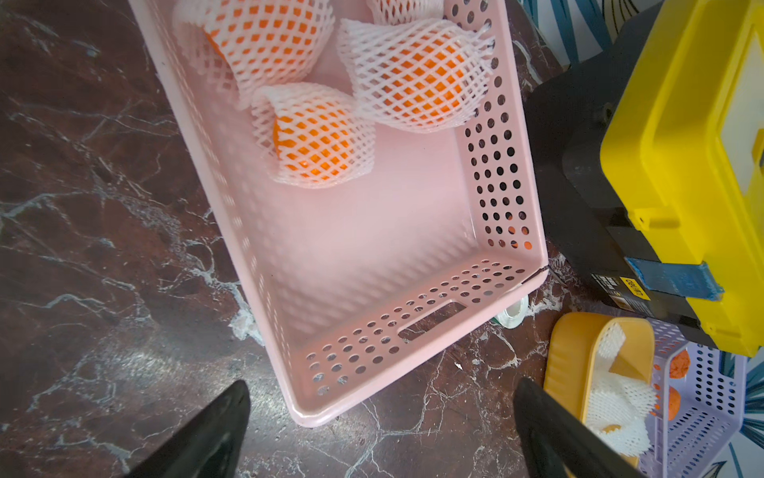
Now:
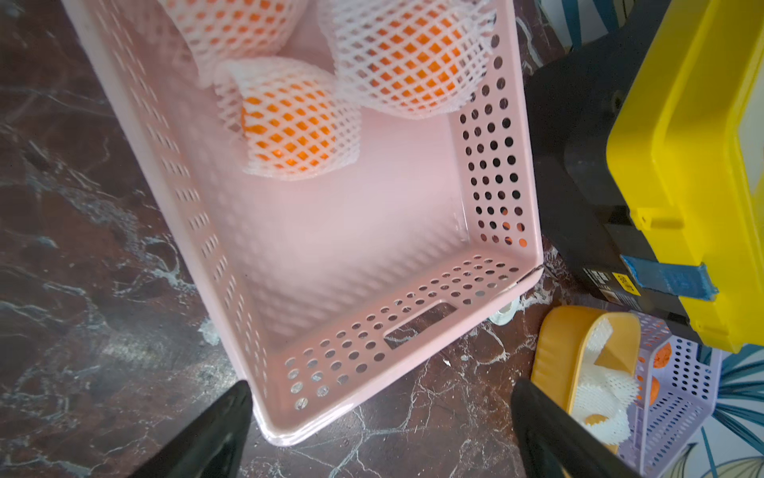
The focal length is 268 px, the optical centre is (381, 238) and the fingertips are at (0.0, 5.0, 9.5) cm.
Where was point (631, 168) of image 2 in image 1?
[624, 171]
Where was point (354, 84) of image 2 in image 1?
[370, 104]
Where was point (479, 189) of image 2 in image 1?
[485, 196]
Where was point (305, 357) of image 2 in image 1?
[324, 351]
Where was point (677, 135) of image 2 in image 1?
[664, 139]
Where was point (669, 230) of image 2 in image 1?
[667, 229]
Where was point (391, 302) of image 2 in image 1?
[404, 302]
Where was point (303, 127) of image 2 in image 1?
[326, 141]
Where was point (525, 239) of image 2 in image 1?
[530, 242]
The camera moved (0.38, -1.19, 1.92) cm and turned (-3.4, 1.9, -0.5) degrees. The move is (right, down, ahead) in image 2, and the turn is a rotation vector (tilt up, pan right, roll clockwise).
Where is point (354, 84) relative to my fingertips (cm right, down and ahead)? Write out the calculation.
Same point in image 1: (370, 104)
Lens distortion: small
With the camera's turn undone = (370, 104) rotated by (3.4, -1.9, 0.5) degrees = (362, 83)
Parallax in x = 362 − 354 = 8 px, too small to triangulate
Depth by eye ≈ 17.7 cm
Right of the camera ≈ -1.8 cm
Down from the camera ≈ -9.5 cm
From the fingertips = (right, down, depth) − fingertips = (-1.8, -9.5, 17.7) − (0.0, 5.0, 9.5) = (-1.8, -14.5, 8.2) cm
Between the fingers? no
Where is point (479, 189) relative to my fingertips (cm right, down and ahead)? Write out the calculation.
Same point in image 1: (485, 196)
Lens distortion: small
With the camera's turn undone = (485, 196) rotated by (3.4, -1.9, 0.5) degrees = (476, 181)
Parallax in y = 181 − 189 = -8 px, too small to triangulate
Depth by eye ≈ 27.4 cm
Right of the camera ≈ 10.0 cm
Down from the camera ≈ -4.7 cm
From the fingertips = (right, down, depth) − fingertips = (10.0, -4.7, 27.4) − (0.0, 5.0, 9.5) = (10.0, -9.7, 17.9) cm
Between the fingers? no
